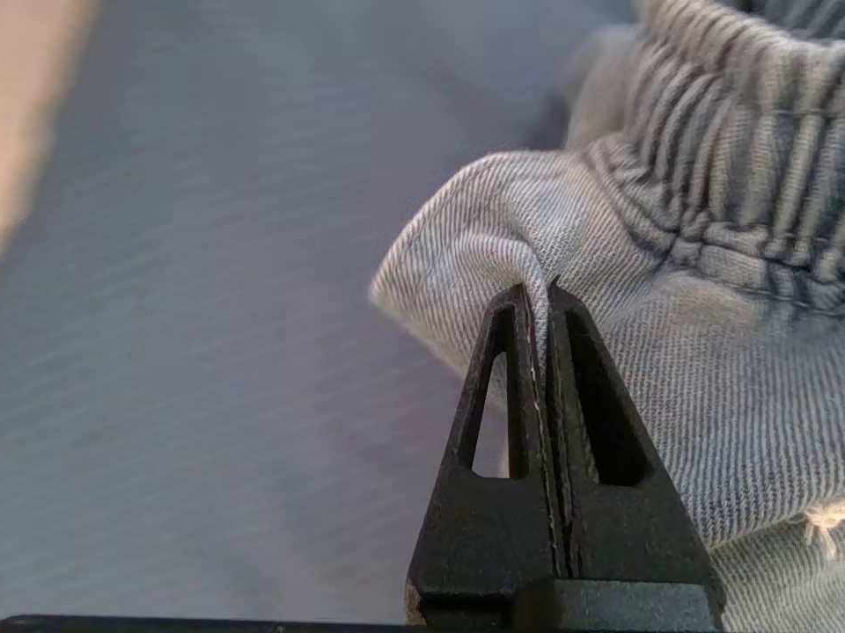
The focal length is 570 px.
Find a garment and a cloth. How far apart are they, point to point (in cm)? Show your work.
Garment: at (837, 260), depth ≈ 14.3 cm
Cloth: at (187, 411), depth ≈ 22.1 cm
Offset in the image plane ≈ 21.0 cm
Depth offset = 22.1 - 14.3 = 7.8 cm
Straight-line distance = √(offset in the image plane² + depth offset²) = √(21.0² + 7.8²) = 22.4 cm
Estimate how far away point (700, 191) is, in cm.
15.3
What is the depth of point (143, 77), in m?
0.230
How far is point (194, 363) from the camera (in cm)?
22.3
